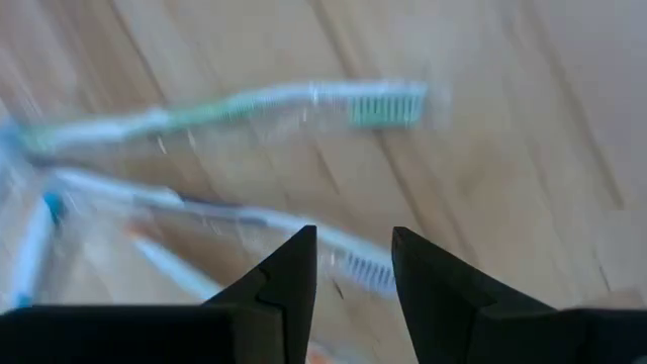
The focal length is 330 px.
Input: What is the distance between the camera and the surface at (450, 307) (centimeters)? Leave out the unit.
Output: 7
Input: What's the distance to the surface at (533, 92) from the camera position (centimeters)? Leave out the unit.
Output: 13
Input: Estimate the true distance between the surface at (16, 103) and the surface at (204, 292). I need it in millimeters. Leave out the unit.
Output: 135
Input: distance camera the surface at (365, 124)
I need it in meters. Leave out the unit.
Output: 0.14
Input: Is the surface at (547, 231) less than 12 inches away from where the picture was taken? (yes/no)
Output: Yes
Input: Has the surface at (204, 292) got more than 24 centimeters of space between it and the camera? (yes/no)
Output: No
